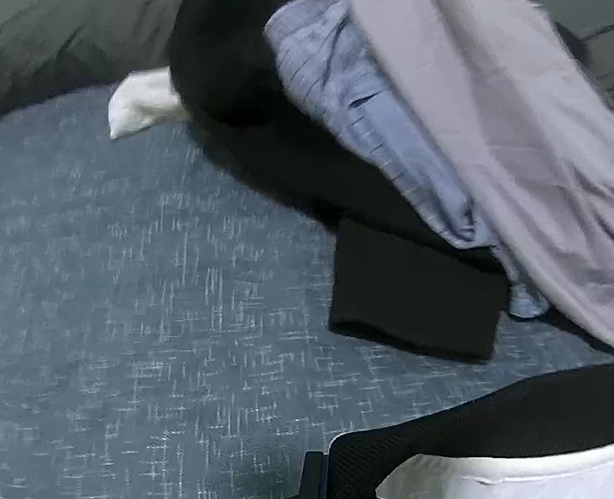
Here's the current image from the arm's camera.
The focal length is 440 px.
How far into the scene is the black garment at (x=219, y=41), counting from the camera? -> About 280 mm.
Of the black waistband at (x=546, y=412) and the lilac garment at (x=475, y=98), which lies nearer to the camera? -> The black waistband.
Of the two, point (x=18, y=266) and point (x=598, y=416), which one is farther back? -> Point (x=18, y=266).
